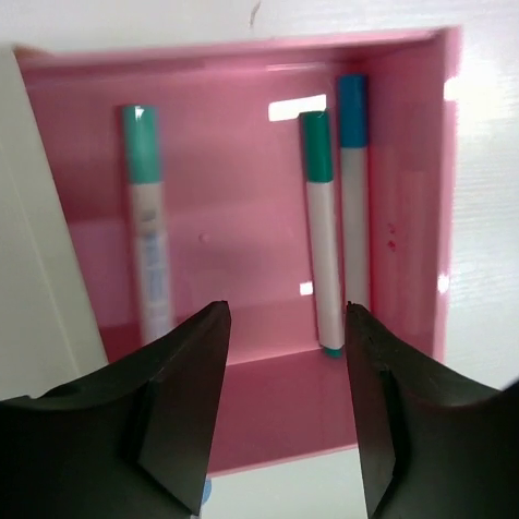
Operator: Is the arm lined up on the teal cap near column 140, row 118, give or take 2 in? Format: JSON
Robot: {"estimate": false}
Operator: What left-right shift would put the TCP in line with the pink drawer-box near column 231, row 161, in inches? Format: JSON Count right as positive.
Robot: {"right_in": -0.9}
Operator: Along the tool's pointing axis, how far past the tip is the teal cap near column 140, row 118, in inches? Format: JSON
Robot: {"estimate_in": 2.9}
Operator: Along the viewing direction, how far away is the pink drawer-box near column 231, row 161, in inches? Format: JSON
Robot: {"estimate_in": 7.4}
